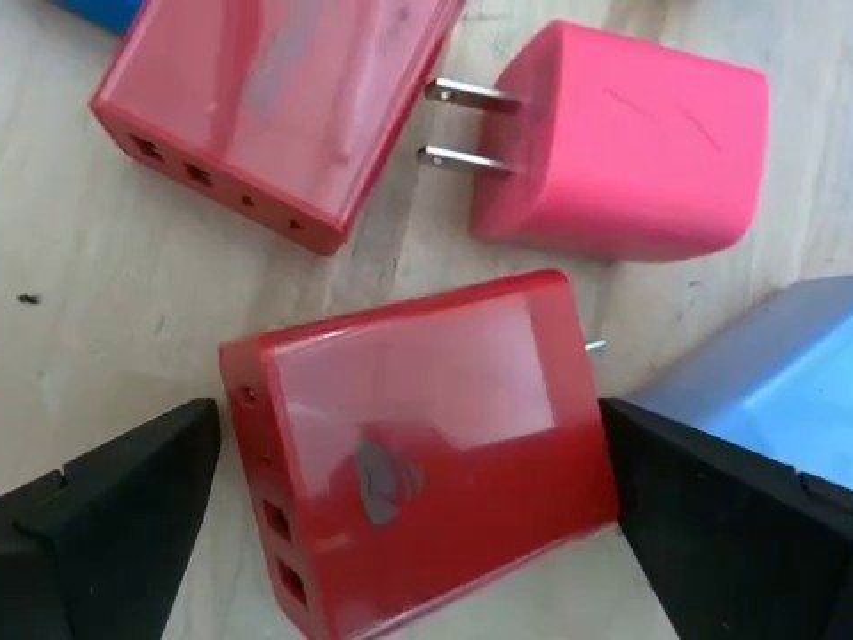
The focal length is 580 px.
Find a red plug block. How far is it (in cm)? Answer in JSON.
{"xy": [619, 160], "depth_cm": 8.7}
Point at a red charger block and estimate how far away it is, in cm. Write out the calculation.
Location: (413, 406)
Edges: (391, 306), (457, 594)
Size in pixels = sqrt((457 - 391)^2 + (594 - 306)^2) = 295 px
True size: about 4.5 cm
Depth = focal length * true size / size in pixels = 580 * 4.5 / 295 = 8.8 cm
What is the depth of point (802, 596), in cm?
6.2
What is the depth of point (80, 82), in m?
0.108
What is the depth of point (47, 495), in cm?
6.6
